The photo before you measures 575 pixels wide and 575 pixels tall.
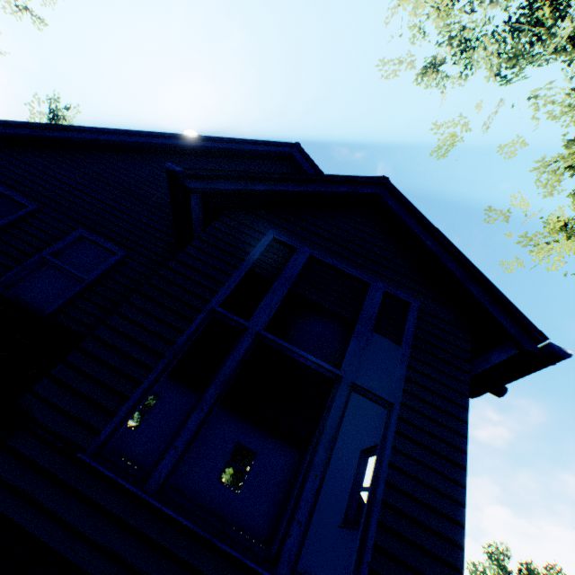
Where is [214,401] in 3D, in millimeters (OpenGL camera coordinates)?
(-747, -1159, -2932)

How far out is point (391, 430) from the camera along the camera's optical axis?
305cm

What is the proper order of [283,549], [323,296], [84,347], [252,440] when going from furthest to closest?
[252,440]
[323,296]
[84,347]
[283,549]

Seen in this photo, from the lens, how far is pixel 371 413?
7.34 m

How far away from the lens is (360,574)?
2318 millimetres

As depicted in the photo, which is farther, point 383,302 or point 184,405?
point 184,405

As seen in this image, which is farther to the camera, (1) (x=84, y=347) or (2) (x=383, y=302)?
(2) (x=383, y=302)

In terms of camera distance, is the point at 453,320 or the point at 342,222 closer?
the point at 453,320

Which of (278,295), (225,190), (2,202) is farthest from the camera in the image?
(2,202)

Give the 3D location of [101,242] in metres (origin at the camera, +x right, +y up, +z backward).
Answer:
(-3.32, 0.81, -5.14)

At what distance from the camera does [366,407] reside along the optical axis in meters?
7.95

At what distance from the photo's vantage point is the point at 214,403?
9.57 feet

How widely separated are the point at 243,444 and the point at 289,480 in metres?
2.41

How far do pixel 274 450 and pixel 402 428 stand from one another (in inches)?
442

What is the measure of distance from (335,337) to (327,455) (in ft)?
30.5

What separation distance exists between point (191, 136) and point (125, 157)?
1642mm

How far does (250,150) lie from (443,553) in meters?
7.99

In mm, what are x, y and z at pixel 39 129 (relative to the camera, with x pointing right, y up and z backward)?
(-5299, 3363, -6133)

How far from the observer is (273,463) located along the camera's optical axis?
12.4 metres

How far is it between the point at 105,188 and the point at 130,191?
0.49 metres

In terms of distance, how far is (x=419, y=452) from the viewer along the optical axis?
2.99 meters

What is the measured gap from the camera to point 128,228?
5520 millimetres

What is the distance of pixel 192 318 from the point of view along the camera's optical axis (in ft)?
11.1
